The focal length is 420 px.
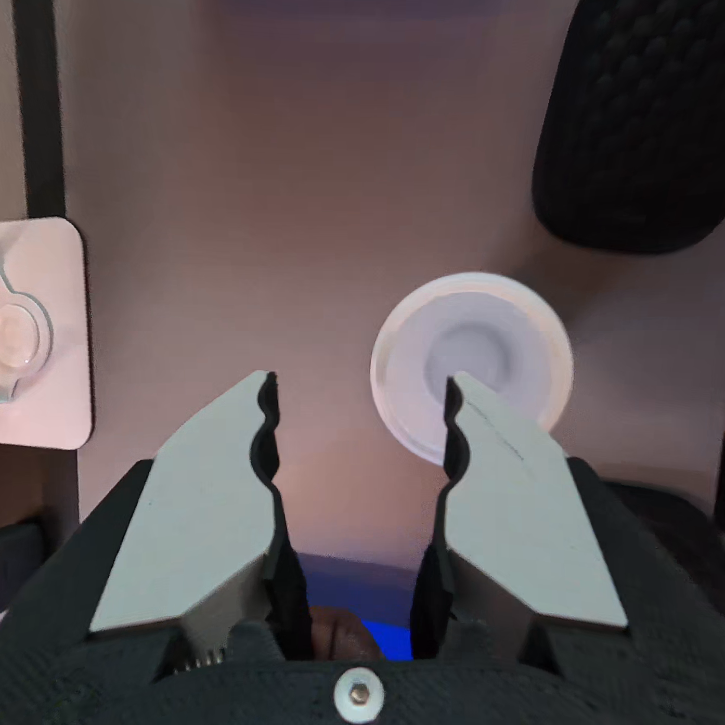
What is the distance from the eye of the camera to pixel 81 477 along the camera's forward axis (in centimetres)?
42.5

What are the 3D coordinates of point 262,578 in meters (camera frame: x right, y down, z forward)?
(-0.017, 0.036, 0.065)

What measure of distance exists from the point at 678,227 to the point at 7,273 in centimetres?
58.8

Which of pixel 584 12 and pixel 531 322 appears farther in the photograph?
pixel 584 12

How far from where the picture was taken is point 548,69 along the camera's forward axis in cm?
31.7

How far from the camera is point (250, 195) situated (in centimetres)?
37.7

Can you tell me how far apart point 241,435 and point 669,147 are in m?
0.32

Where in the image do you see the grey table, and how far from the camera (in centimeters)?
[296, 151], 36.5 centimeters

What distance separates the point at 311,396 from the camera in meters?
0.36

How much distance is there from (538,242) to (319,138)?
19.2 cm

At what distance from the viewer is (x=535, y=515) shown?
7.5 centimetres

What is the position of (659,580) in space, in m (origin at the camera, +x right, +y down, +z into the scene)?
(0.047, 0.035, 0.063)

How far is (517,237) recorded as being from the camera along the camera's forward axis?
32.2 cm

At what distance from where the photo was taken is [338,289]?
0.36 m

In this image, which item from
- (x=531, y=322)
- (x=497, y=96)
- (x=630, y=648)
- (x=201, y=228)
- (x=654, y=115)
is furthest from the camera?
(x=201, y=228)

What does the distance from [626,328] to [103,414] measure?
1.541 feet

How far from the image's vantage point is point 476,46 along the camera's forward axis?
32.9 cm

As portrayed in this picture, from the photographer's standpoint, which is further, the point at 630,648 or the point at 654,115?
the point at 654,115
